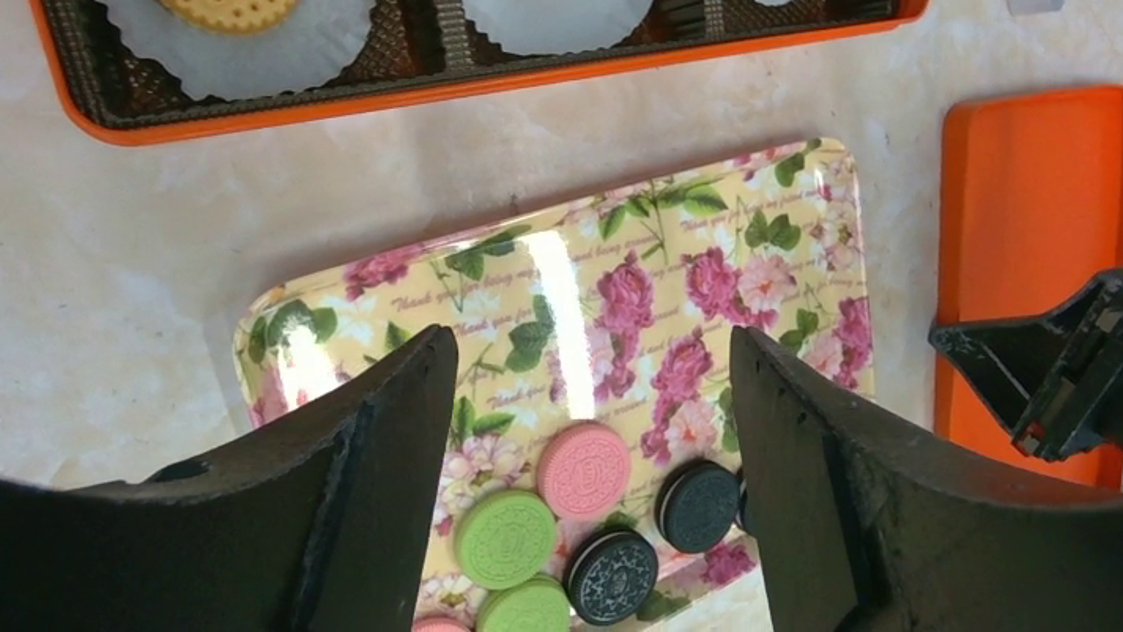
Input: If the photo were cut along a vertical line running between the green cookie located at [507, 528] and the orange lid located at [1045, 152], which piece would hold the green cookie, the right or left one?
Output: left
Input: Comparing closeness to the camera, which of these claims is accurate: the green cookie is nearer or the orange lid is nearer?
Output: the green cookie is nearer
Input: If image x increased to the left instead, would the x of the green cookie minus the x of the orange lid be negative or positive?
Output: positive
